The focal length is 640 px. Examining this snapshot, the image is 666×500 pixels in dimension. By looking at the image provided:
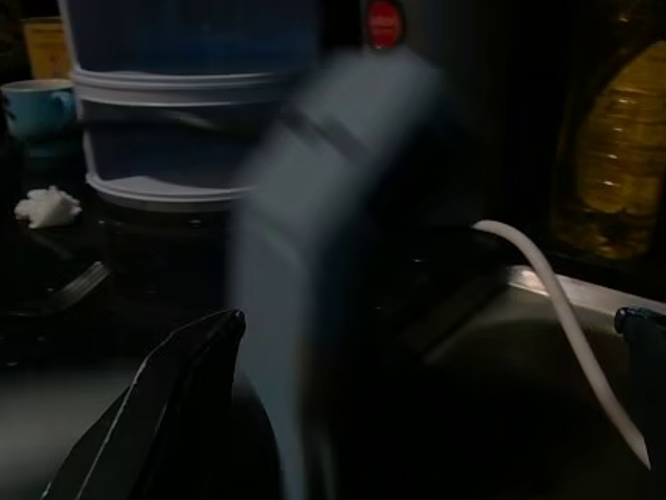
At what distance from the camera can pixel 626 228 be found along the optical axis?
45.4cm

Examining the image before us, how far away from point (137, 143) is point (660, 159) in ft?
1.404

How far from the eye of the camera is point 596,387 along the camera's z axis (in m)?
0.389

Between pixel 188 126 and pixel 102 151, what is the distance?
8.3 cm

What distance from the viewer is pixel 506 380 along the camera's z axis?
0.435 meters

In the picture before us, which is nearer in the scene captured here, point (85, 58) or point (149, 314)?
point (149, 314)

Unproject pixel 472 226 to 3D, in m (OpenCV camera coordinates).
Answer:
(0.111, -0.019, 0.494)

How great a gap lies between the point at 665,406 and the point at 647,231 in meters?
0.404

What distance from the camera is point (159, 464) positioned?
74mm

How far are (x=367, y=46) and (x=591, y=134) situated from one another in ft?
0.607

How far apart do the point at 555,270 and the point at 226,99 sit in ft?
1.001

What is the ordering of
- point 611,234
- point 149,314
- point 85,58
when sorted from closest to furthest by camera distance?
1. point 149,314
2. point 611,234
3. point 85,58

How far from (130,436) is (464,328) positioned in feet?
1.210

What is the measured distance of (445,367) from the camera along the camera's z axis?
1.339 ft

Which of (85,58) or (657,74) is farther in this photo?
(85,58)

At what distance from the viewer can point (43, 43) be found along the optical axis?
0.750 metres

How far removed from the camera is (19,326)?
1.229ft

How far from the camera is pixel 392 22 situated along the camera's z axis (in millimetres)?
463

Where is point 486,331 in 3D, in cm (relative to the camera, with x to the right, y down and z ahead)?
(10.6, 5.6, 43.2)

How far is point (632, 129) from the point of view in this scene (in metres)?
0.434

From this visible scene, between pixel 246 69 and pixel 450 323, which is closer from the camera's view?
pixel 450 323

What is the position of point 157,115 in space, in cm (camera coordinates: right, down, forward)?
(-14.9, -11.6, 55.1)

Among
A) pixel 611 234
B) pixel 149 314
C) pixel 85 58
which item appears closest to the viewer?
pixel 149 314
